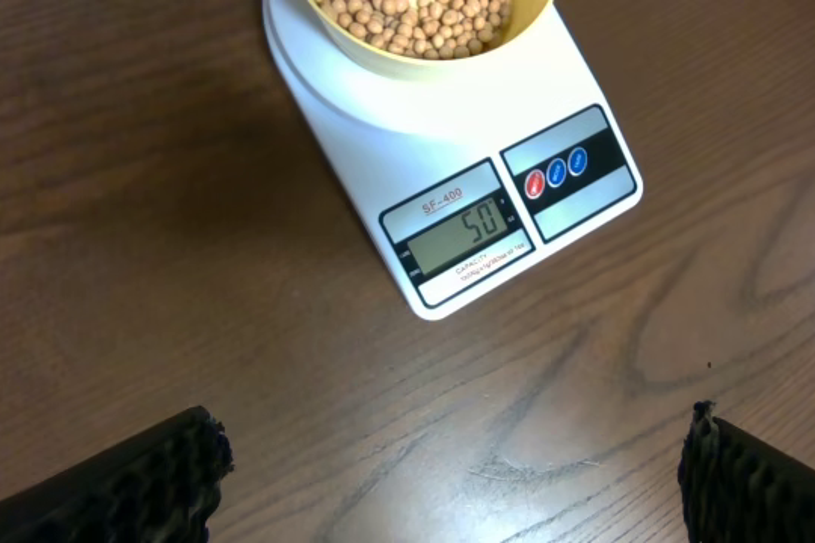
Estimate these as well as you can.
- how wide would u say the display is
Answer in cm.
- 1.9 centimeters.
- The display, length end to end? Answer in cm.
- 5.1 centimeters.
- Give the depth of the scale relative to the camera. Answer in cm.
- 25.5 centimeters.
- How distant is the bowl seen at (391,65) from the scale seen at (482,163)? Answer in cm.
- 7.3 centimeters.
